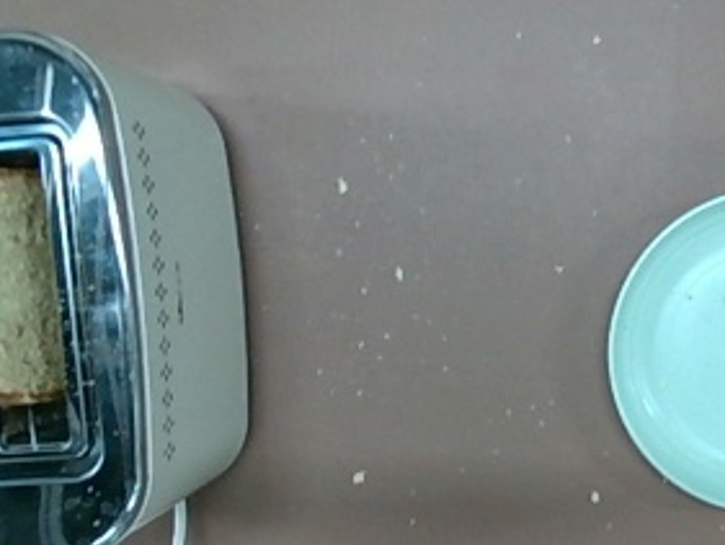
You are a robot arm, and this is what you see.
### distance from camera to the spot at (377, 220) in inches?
25.2 inches

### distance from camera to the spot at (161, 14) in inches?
26.1 inches

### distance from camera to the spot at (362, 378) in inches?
25.4 inches

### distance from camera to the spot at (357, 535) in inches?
25.5 inches

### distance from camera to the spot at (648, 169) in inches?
23.9 inches

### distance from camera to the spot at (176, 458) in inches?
20.7 inches

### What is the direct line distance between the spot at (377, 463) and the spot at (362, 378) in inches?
2.2 inches

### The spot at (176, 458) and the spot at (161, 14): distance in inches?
11.5 inches

